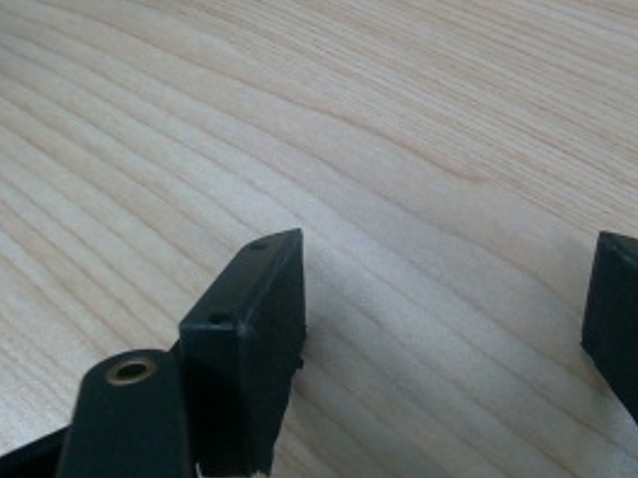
The depth at the spot at (234,387) is 7 cm.
The vector from the spot at (234,387) to the spot at (576,134) has a length of 11 cm.
From where the picture was taken, the spot at (399,120) is about 13 cm away.
From the viewpoint of this photo, the spot at (246,86) is 15 cm away.
The straight-line distance between the spot at (350,367) and the spot at (399,120) is 7 cm.
In this image, the depth of the spot at (350,367) is roughly 10 cm.
